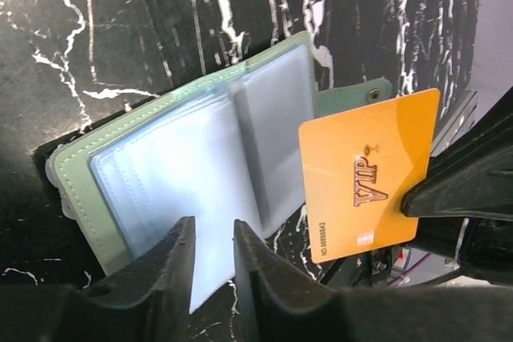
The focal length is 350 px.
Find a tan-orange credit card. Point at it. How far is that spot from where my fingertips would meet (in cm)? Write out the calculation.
Where the fingertips would meet: pixel (213, 227), depth ≈ 14.9 cm
Tan-orange credit card: pixel (365, 154), depth ≈ 14.4 cm
Forward = object depth − fingertip depth = 14.4 − 14.9 = -0.5 cm
Right of the fingertips ≈ 6.2 cm
Down from the fingertips ≈ -3.0 cm
Distance = √(forward² + right² + down²) = √((-0.5)² + 6.2² + (-3.0)²) = 6.9 cm
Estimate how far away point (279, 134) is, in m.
0.194
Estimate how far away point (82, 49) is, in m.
0.122
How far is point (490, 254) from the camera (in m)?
0.334
